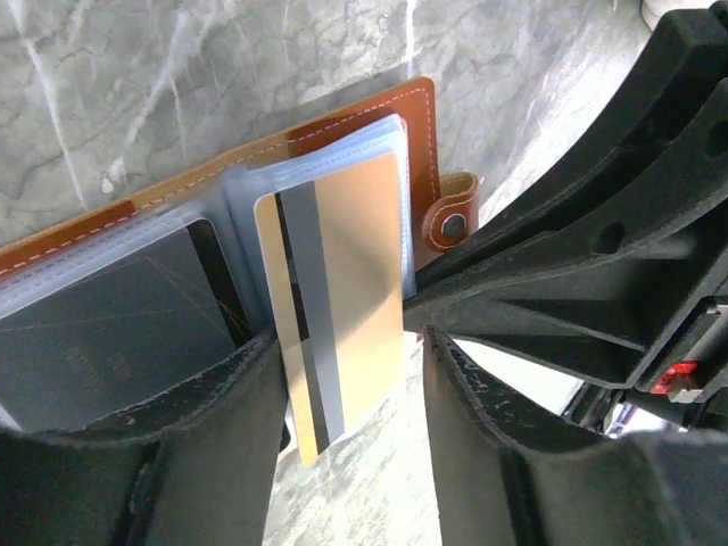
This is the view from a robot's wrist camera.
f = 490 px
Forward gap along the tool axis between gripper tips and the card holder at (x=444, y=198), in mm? 56 mm
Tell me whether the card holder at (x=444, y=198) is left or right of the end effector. right
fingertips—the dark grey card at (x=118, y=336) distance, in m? 0.065 m
